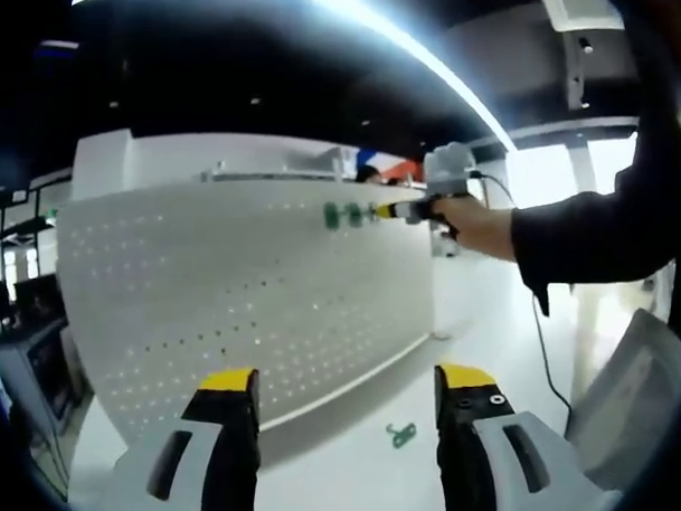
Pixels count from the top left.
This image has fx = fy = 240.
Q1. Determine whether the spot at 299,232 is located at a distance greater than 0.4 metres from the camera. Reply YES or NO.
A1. NO

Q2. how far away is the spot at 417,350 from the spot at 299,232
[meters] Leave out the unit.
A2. 0.38

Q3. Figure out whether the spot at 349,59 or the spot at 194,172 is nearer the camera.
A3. spot at 349,59

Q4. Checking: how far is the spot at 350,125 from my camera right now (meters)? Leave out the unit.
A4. 3.08

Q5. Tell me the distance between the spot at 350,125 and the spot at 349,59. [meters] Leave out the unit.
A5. 1.26

